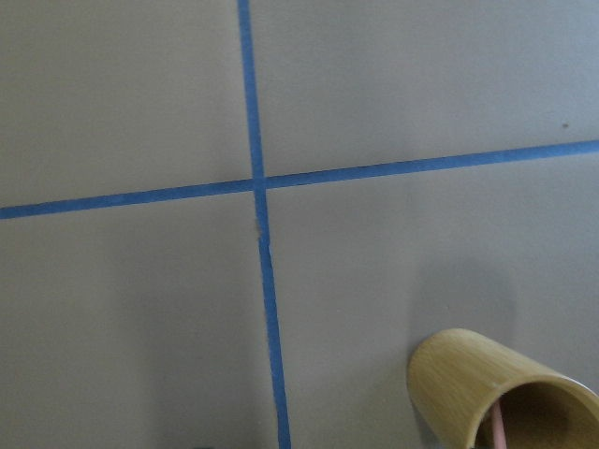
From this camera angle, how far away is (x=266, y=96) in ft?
1.203

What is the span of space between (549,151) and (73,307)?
1.368 feet

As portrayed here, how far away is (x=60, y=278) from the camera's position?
1.184 ft

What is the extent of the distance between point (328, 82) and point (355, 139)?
5.4cm

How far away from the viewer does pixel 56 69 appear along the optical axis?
0.371 metres

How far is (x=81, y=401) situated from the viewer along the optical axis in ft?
1.164

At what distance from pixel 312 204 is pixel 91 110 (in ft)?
0.671

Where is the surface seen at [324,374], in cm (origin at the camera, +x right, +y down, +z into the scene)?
(1.9, 12.4, 35.2)

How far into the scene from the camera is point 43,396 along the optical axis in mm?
355

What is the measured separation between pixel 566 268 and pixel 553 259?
0.013 m

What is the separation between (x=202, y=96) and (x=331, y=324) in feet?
0.720

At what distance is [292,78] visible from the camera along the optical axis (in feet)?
1.204

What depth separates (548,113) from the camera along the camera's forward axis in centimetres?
36.1

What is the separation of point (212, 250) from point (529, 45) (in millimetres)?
318

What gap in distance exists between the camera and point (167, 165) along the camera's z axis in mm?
365

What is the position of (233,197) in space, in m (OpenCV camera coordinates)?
(-0.056, -0.021, 0.362)

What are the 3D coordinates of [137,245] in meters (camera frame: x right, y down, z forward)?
(-0.137, 0.019, 0.361)

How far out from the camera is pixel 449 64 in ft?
1.199
